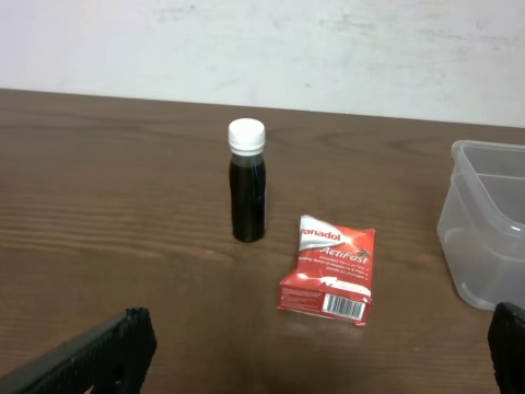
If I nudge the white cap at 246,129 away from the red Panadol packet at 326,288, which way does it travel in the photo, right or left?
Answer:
Left.
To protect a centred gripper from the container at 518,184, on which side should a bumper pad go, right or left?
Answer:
Right.
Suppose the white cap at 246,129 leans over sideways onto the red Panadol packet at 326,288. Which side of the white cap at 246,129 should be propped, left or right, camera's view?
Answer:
Right.
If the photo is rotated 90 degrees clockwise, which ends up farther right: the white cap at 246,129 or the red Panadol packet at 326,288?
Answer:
The white cap.
